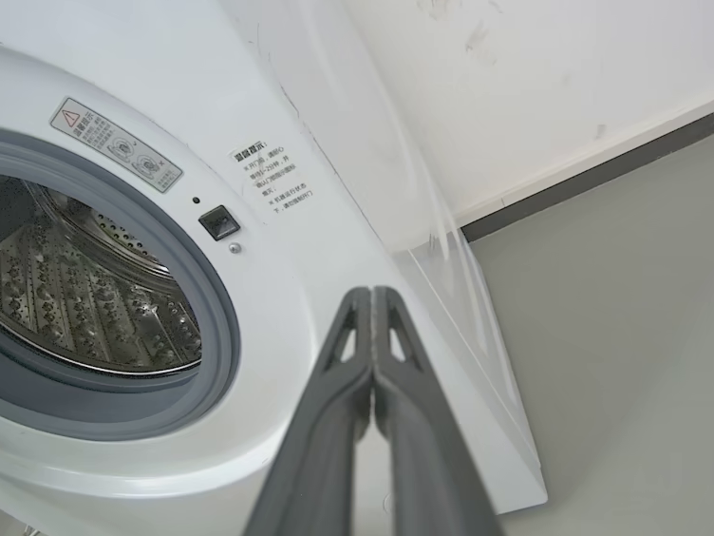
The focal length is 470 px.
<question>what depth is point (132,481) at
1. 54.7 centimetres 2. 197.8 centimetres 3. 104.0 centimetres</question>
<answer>1</answer>
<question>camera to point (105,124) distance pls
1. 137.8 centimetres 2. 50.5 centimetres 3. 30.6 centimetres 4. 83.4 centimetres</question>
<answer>3</answer>
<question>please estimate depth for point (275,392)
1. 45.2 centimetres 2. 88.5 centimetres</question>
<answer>1</answer>
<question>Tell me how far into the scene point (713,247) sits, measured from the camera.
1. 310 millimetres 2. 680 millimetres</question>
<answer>2</answer>
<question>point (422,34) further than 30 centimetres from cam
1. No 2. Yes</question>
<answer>2</answer>
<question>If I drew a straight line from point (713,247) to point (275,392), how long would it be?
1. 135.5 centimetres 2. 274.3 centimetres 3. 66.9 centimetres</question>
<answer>3</answer>
